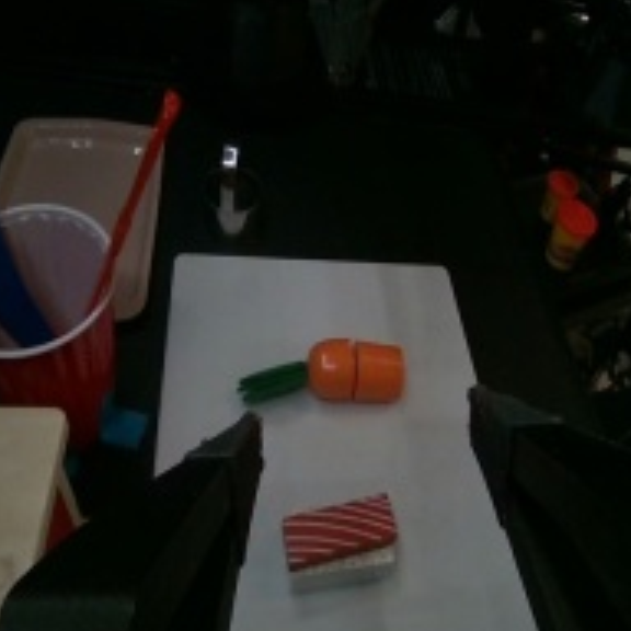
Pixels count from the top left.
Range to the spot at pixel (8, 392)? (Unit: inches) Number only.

12.0

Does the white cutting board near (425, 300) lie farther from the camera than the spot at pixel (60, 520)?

Yep

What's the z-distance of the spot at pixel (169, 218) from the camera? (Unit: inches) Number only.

19.2

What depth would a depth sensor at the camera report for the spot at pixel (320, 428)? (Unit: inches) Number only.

15.3

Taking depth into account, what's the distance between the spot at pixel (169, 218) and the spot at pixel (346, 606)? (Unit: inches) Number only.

12.0

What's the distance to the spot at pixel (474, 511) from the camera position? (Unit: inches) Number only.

14.4

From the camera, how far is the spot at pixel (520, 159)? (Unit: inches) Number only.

32.8

